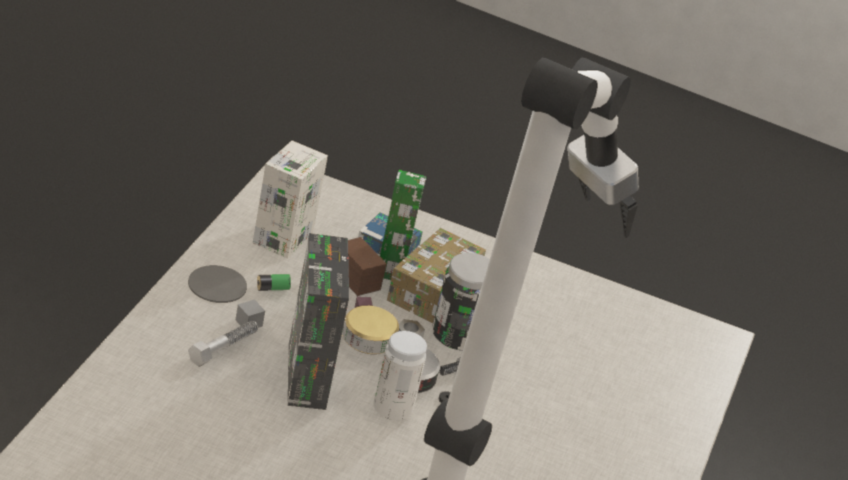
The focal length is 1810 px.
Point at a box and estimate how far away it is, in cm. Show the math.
Location: (289, 199)
Opposite edges: (278, 254), (299, 144)
Apparent span = √((299 − 278)² + (254 − 144)²) = 112 px
Physical span ≈ 18.3 cm
Distance from the camera = focal length × physical span / apparent span = 1810 × 18.3 / 112 = 295.7 cm
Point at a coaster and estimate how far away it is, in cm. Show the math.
Location: (217, 284)
Opposite edges: (188, 284), (246, 284)
Apparent span = 246 − 188 = 58 px
Physical span ≈ 9.2 cm
Distance from the camera = focal length × physical span / apparent span = 1810 × 9.2 / 58 = 287.1 cm
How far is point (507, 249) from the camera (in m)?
2.279
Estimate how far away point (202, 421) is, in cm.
260.2
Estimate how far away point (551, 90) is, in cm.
216.3
